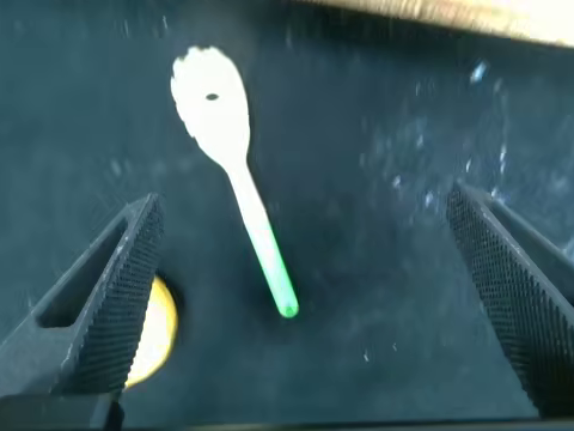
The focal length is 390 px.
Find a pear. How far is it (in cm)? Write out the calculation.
Location: (152, 337)
Opposite edges: (145, 380), (169, 291)
Apparent size = √((169 − 145)² + (380 − 291)²) = 92 px
Real size ≈ 5.3 cm
Distance from the camera = focal length × real size ÷ apparent size = 390 × 5.3 ÷ 92 = 22.5 cm
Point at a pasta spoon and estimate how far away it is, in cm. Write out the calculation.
Location: (237, 193)
Opposite edges: (193, 47), (283, 316)
Apparent size = √((283 − 193)² + (316 − 47)²) = 284 px
Real size ≈ 17.8 cm
Distance from the camera = focal length × real size ÷ apparent size = 390 × 17.8 ÷ 284 = 24.4 cm
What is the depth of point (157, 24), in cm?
20.3
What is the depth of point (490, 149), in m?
0.25
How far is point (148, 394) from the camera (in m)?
0.29
